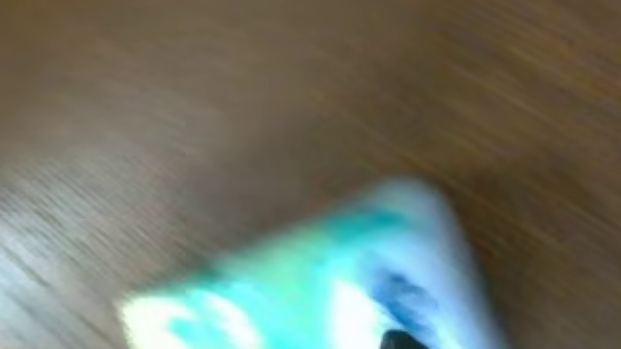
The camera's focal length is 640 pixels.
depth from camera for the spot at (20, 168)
Roughly 18.6 cm
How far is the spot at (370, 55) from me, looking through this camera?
Roughly 15.2 cm
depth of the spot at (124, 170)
Roughly 17.4 cm
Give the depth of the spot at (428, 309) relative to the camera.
Roughly 12.1 cm
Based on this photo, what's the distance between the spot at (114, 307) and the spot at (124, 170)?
Roughly 4.0 cm
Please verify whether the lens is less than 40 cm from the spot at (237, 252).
Yes
